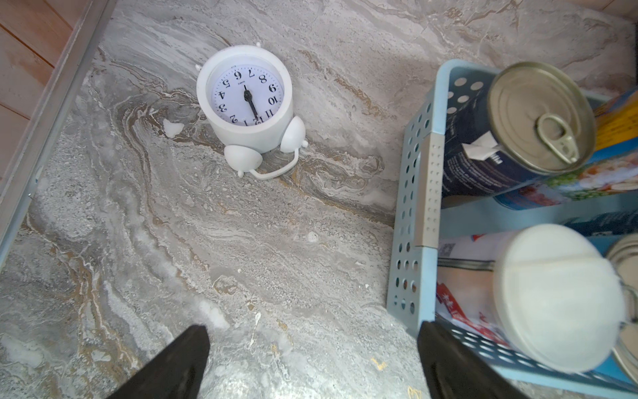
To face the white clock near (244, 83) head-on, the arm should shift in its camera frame up.
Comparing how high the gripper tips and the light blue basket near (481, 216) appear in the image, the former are lower.
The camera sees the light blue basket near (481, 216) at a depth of 24.2 cm.
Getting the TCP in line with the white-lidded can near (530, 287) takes 10.5 cm right and 0.6 cm up.
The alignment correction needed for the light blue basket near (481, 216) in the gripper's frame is 18.3 cm right and 3.3 cm down.
